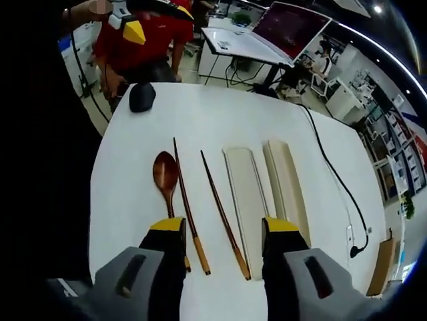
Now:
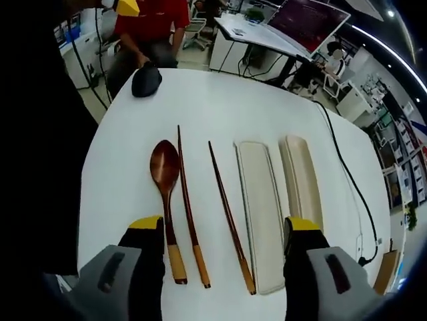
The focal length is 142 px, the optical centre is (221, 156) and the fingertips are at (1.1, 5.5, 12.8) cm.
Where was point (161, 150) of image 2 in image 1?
[161, 160]
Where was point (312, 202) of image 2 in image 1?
[295, 200]
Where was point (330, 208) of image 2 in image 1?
[315, 204]
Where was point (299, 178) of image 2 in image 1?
[282, 179]
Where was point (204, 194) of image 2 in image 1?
[200, 194]
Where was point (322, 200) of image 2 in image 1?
[305, 198]
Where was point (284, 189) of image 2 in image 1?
[269, 188]
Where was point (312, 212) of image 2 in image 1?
[296, 209]
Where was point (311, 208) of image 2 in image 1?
[295, 205]
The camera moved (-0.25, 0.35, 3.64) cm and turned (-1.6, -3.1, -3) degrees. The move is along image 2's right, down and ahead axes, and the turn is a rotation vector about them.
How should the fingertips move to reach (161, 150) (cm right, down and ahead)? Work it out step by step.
Match in image 1: (161, 160)
Lens distortion: small
With the camera's turn undone = (161, 160) rotated by (1.6, 3.1, 3) degrees = (170, 153)
Shift in x = 170 - 161 = 9 px, too small to triangulate
Depth by eye ≈ 16.9 cm
Right of the camera ≈ -7.6 cm
Down from the camera ≈ -0.8 cm
Offset = (right, down, depth) - fingertips = (-7.6, -0.8, 16.9) - (1.1, 5.5, 12.8) = (-8.7, -6.3, 4.1) cm
Between the fingers? no
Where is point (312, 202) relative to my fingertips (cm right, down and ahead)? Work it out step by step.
Match in image 1: (295, 200)
Lens distortion: too large to triangulate
Depth by eye ≈ 18.0 cm
Right of the camera ≈ 14.4 cm
Down from the camera ≈ 7.4 cm
Offset = (right, down, depth) - fingertips = (14.4, 7.4, 18.0) - (1.1, 5.5, 12.8) = (13.3, 1.9, 5.2) cm
Between the fingers? no
